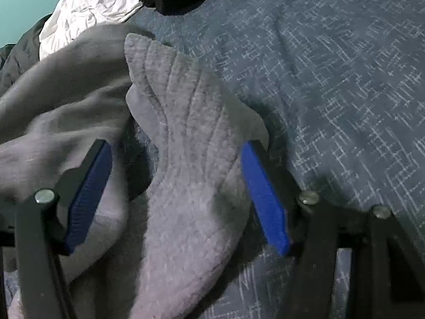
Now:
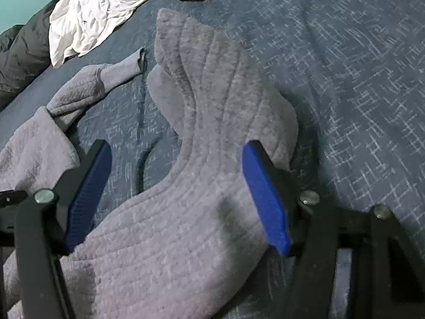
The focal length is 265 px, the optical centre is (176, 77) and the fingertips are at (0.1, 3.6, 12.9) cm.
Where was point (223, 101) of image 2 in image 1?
[185, 117]
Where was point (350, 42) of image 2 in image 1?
[320, 50]
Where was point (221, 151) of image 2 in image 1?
[189, 163]
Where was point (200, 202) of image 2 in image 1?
[176, 210]
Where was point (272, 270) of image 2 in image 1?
[243, 273]
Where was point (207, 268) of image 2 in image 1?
[178, 271]
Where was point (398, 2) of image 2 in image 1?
[369, 4]
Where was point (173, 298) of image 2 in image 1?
[149, 298]
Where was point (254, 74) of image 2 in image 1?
[214, 91]
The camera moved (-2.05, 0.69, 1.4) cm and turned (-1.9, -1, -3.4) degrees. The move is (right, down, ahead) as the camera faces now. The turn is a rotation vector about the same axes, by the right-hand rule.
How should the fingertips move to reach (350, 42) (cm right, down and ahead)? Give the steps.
In image 1: (320, 50)
Lens distortion: too large to triangulate
Estimated depth ≈ 20.4 cm
Right of the camera ≈ 16.0 cm
Down from the camera ≈ -3.2 cm
From the fingertips = (right, down, depth) − fingertips = (16.0, -3.2, 20.4) − (0.1, 3.6, 12.9) = (15.9, -6.8, 7.5) cm
Between the fingers? no
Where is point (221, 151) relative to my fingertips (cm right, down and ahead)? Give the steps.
In image 1: (189, 163)
Lens distortion: small
With the camera's turn undone = (189, 163) rotated by (1.9, 1, 3.4) degrees = (189, 154)
Parallax in x = 189 − 221 = -32 px
Pixels from centre = 189 − 176 = 13 px
Depth = (focal length × move right − pixels from centre × move ahead) ÷ parallax = (265 × (-2.05) − 13 × 1.4) ÷ (-32) = (-543.25 − 18.2) ÷ (-32) = -561.45 ÷ (-32) = 17.5 cm
Right of the camera ≈ 3.0 cm
Down from the camera ≈ 5.1 cm
From the fingertips = (right, down, depth) − fingertips = (3.0, 5.1, 17.5) − (0.1, 3.6, 12.9) = (2.9, 1.5, 4.6) cm
Between the fingers? no
